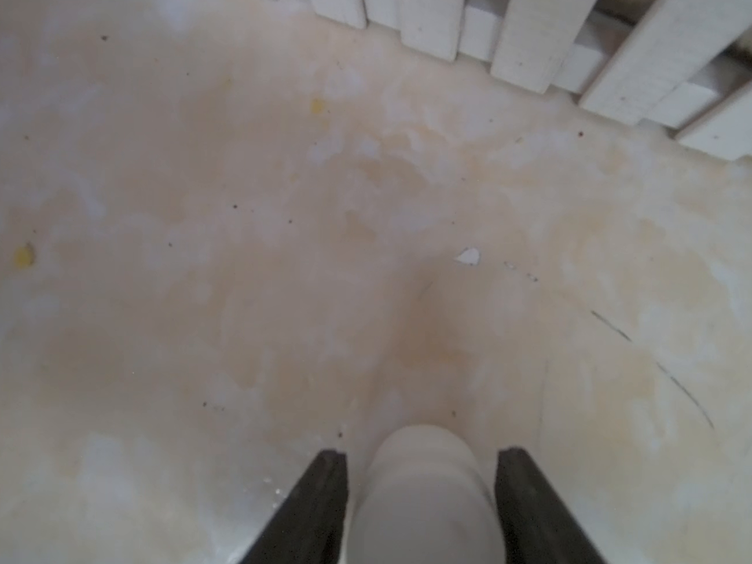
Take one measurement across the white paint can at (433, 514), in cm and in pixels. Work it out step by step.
Physical size ≈ 3.0 cm
Edges: (353, 514), (495, 514)
Size in the image = 495 - 353 = 142 px
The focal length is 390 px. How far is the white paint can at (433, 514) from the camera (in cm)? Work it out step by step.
Depth = focal length × physical size / size in the image = 390 × 3.0 / 142 = 8.2 cm
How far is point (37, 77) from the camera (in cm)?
13.2
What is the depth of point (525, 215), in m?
0.126
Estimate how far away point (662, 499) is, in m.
0.115
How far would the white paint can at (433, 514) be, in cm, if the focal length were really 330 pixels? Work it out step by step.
Depth = focal length × physical size / size in the image = 330 × 3.0 / 142 = 7.0 cm
